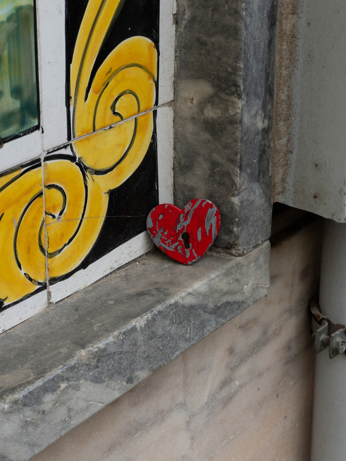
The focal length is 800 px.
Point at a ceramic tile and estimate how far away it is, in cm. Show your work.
Location: (106, 198)
Opposite edges: (52, 299), (160, 108)
Apparent span = sqrt((160 - 52)^2 + (299 - 108)^2) = 219 px
Real span ≈ 18.6 cm
Depth = focal length * real span / apparent span = 800 * 18.6 / 219 = 67.9 cm
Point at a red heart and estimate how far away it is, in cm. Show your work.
Location: (184, 229)
Opposite edges: (149, 234), (219, 223)
Apparent span = sqrt((219 - 149)^2 + (234 - 223)^2) = 71 px
Real span ≈ 6.3 cm
Depth = focal length * real span / apparent span = 800 * 6.3 / 71 = 71.0 cm
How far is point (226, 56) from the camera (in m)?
0.669
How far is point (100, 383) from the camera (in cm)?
61.7
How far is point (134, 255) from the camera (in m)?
0.724
